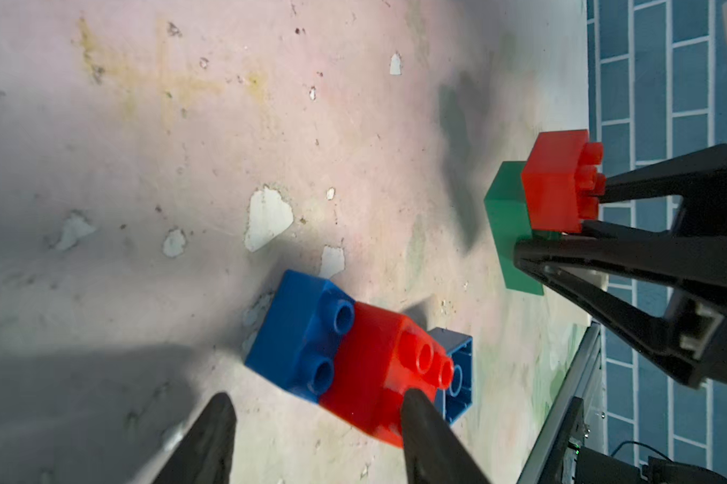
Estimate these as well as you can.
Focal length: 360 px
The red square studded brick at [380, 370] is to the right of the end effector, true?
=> yes
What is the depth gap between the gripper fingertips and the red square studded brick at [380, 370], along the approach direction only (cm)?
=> 0.7
